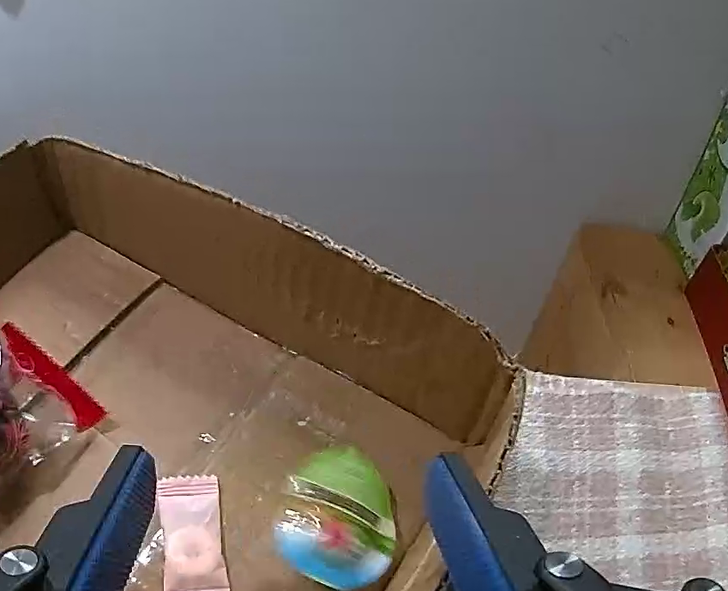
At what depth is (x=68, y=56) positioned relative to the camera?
517mm

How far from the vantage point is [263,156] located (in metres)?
0.632

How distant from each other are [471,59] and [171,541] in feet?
1.776

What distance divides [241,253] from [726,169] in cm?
63.3

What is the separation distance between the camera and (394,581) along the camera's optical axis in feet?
0.514

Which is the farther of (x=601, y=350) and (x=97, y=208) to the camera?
(x=601, y=350)

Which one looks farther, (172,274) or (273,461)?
(172,274)

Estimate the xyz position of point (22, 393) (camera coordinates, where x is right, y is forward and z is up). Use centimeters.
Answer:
(-12.7, 16.6, -3.6)

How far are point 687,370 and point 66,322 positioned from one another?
2.033 feet

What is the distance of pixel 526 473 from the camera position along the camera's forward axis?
0.197 metres

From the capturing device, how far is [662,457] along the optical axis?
0.201 metres

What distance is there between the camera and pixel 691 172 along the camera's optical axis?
2.025ft

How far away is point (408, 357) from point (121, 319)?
13.3cm

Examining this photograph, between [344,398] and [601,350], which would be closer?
[344,398]

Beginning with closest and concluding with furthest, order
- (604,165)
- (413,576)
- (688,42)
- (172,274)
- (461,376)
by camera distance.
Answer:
(413,576) < (461,376) < (172,274) < (688,42) < (604,165)

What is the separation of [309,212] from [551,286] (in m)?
0.386

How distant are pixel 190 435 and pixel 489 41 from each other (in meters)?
0.505

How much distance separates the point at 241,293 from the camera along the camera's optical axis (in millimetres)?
216

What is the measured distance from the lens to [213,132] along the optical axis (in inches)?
23.80

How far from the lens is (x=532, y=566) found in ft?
0.253

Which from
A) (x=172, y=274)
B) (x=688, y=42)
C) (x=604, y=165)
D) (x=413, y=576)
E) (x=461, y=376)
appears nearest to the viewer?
(x=413, y=576)

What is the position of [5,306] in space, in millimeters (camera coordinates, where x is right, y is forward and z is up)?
(-180, 224, -4)

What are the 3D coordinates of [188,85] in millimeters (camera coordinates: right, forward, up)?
(-196, 556, 247)
